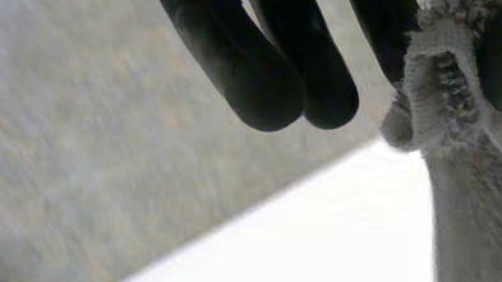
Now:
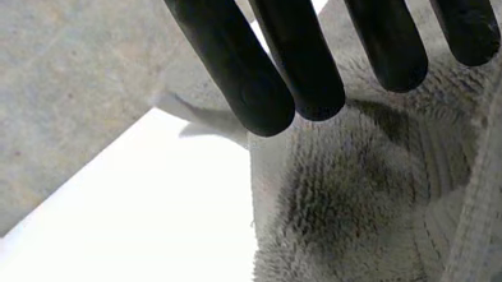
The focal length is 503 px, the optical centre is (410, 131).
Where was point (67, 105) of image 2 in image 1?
[162, 201]
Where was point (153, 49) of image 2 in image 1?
[252, 164]
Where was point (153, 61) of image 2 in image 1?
[249, 175]
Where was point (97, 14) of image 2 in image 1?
[213, 126]
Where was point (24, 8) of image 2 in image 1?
[154, 111]
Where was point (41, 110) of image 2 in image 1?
[139, 202]
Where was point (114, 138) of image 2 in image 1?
[194, 239]
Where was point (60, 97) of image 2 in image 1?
[159, 193]
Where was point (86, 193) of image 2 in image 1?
out of view
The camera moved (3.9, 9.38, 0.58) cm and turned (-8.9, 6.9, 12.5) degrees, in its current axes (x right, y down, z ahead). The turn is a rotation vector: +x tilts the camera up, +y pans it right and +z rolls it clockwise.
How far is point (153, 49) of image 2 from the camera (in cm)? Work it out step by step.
In image 1: (252, 164)
Lens distortion: small
Without the rotation = (252, 164) rotated by (8.9, -6.9, -12.5) degrees = (186, 128)
Parallax in y = 128 - 49 = 79 px
Pixels from centre = 128 - 131 = -3 px
Depth = (focal length × move down - pixels from centre × move ahead) / parallax = (503 × 9.38 - (-3) × 0.58) / 79 = (4718.14 - (-1.74)) / 79 = 4719.88 / 79 = 59.7 cm
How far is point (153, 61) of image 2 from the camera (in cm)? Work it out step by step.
In image 1: (249, 175)
Lens distortion: small
Without the rotation = (249, 175) rotated by (8.9, -6.9, -12.5) degrees = (187, 139)
Parallax in y = 139 - 61 = 78 px
Pixels from centre = 139 - 131 = 8 px
Depth = (focal length × move down - pixels from centre × move ahead) / parallax = (503 × 9.38 - 8 × 0.58) / 78 = (4718.14 - 4.64) / 78 = 4713.5 / 78 = 60.4 cm
